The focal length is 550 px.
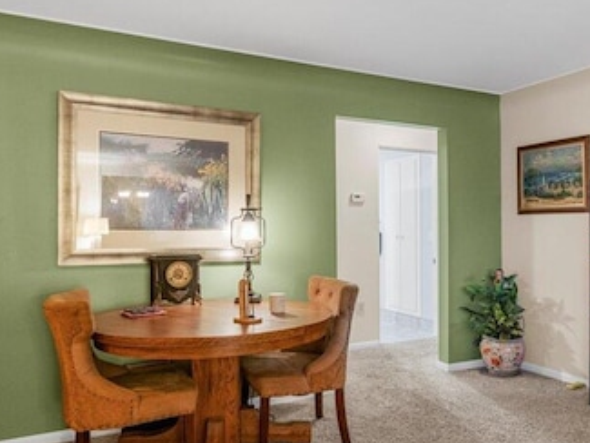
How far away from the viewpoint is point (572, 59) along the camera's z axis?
12.6 ft

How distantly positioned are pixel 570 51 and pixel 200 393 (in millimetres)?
3320

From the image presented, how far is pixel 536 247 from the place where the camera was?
4.55 metres

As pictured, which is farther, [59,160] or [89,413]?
[59,160]

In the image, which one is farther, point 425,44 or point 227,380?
point 425,44

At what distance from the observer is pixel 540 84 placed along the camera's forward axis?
4518 mm

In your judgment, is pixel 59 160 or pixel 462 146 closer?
pixel 59 160

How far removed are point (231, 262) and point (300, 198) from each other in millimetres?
702

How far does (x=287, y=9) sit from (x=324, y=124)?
3.95 ft

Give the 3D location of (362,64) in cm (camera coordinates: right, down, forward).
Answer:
(53, -122, 421)

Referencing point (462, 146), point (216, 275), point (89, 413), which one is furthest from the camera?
point (462, 146)

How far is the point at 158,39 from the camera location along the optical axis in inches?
149

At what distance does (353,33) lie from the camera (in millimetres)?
3539

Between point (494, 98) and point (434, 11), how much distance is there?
212cm

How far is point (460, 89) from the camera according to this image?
481cm

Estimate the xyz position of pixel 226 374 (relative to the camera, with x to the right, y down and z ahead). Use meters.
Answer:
(-0.33, 0.78, 2.87)

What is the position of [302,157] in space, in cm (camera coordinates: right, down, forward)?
(8, -49, 421)

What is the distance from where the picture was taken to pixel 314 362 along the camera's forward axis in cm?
313

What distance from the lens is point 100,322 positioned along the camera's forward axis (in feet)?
10.3

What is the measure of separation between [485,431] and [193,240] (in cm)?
227

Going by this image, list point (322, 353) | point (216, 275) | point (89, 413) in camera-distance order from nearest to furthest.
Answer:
point (89, 413) < point (322, 353) < point (216, 275)

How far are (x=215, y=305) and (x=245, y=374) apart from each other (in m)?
0.60

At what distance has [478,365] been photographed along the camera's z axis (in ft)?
15.7
